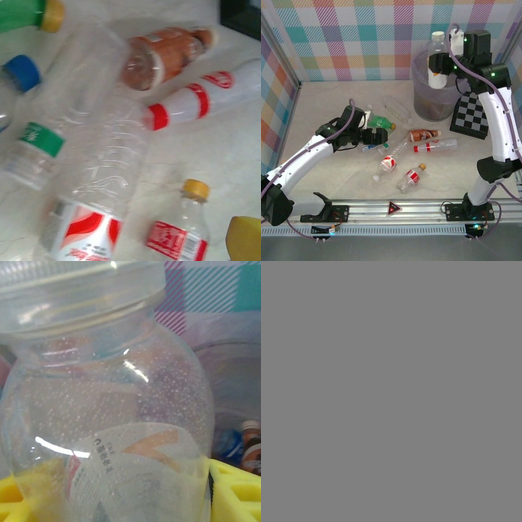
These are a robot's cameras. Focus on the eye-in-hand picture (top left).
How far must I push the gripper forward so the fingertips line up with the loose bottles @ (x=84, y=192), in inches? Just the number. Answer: 4.3
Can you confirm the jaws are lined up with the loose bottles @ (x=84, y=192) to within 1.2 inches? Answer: No
